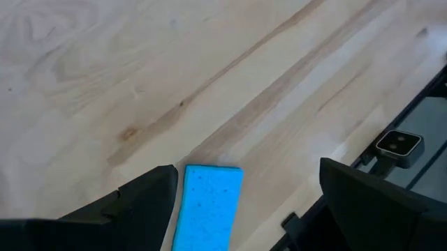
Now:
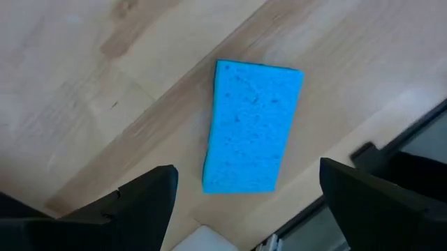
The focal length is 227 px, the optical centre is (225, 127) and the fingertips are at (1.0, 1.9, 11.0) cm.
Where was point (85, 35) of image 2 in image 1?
[98, 151]
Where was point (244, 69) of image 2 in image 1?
[204, 171]
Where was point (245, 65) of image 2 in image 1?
[205, 169]
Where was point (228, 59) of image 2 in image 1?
[193, 164]
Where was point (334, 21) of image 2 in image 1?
[261, 137]
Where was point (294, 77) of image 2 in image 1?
[237, 174]
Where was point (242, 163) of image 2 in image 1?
[202, 236]
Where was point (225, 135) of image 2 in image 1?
[191, 216]
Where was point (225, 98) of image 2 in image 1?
[192, 191]
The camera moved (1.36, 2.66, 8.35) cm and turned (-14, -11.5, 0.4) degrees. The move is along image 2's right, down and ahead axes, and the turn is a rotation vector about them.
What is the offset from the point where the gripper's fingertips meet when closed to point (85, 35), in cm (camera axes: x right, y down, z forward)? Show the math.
Match in image 1: (98, 151)
Lens distortion: small
Without the rotation = (98, 151) rotated by (14, 11.5, -0.4) degrees = (152, 96)
Shift in x = 152 - 85 = 67 px
Pixels from centre = 152 - 225 = -73 px
Depth = (focal length * move right - pixels from centre * move ahead) / shift = (227 * 1.36 - (-73) * 8.35) / 67 = (308.72 - (-609.55)) / 67 = 918.27 / 67 = 13.7 cm
Right of the camera: about -8.5 cm
Down from the camera: about -5.7 cm
Offset = (right, down, depth) - fingertips = (-8.5, -5.7, 13.7) - (1.0, 1.9, 11.0) = (-9.5, -7.6, 2.7) cm
Is that point where the fingertips would close? no
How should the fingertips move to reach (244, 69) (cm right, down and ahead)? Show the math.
Match in image 1: (204, 171)
Lens distortion: small
Without the rotation = (204, 171) rotated by (14, 11.5, -0.4) degrees = (250, 115)
Shift in y = 115 - 69 = 46 px
Pixels from centre = 115 - 127 = -12 px
Depth = (focal length * move down - pixels from centre * move ahead) / shift = (227 * 2.66 - (-12) * 8.35) / 46 = (603.82 - (-100.2)) / 46 = 704.02 / 46 = 15.3 cm
Right of the camera = (x - centre x) * depth / focal length = (244 - 225) * 15.3 / 227 = 1.3 cm
Down from the camera = (y - centre y) * depth / focal length = (69 - 127) * 15.3 / 227 = -3.9 cm
Offset = (right, down, depth) - fingertips = (1.3, -3.9, 15.3) - (1.0, 1.9, 11.0) = (0.3, -5.8, 4.3) cm
Is that point where the fingertips would close? no
